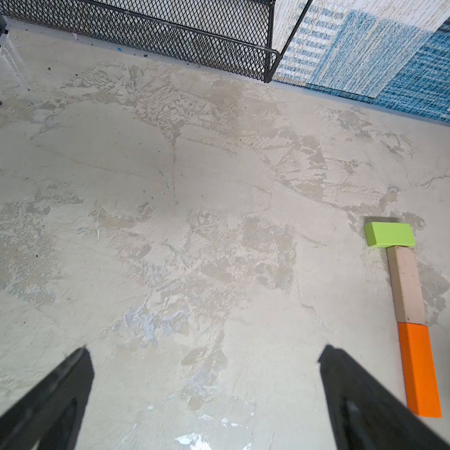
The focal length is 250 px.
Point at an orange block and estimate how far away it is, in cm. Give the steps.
Pixel: (417, 361)
Endpoints: (403, 372), (434, 367)
Size in pixels = sqrt((434 - 403)**2 + (372 - 367)**2) = 31 px
True size ~ 3.4 cm
Distance from the camera = focal length * true size / size in pixels = 250 * 3.4 / 31 = 27.4 cm
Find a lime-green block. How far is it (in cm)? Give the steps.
Pixel: (385, 233)
Endpoints: (365, 234), (413, 234)
Size in pixels = 413 - 365 = 48 px
True size ~ 6.4 cm
Distance from the camera = focal length * true size / size in pixels = 250 * 6.4 / 48 = 33.3 cm
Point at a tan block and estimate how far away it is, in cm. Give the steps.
Pixel: (410, 313)
Endpoints: (392, 287), (420, 284)
Size in pixels = sqrt((420 - 392)**2 + (287 - 284)**2) = 28 px
True size ~ 3.7 cm
Distance from the camera = focal length * true size / size in pixels = 250 * 3.7 / 28 = 33.0 cm
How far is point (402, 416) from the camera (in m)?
0.063
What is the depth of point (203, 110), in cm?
36.2
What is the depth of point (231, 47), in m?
0.362
